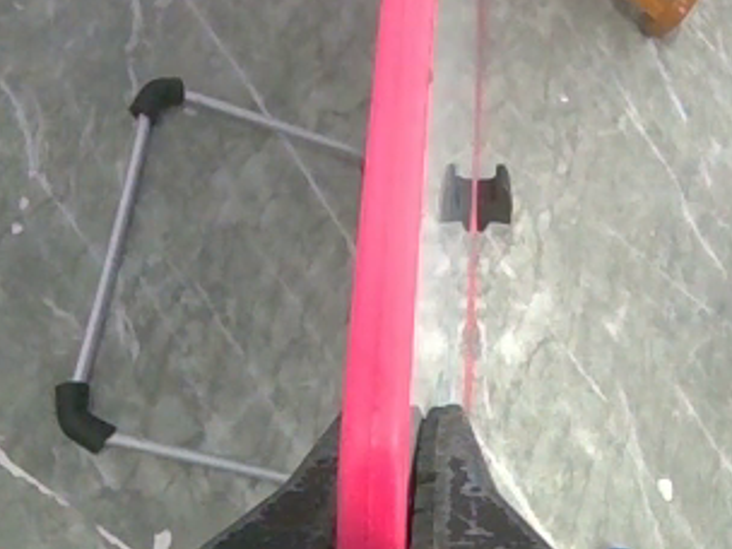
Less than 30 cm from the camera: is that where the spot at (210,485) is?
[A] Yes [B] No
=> B
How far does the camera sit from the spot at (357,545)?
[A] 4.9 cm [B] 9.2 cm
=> B
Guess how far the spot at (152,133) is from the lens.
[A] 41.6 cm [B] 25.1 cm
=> A
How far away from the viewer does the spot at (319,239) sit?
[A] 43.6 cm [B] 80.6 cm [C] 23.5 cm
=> A
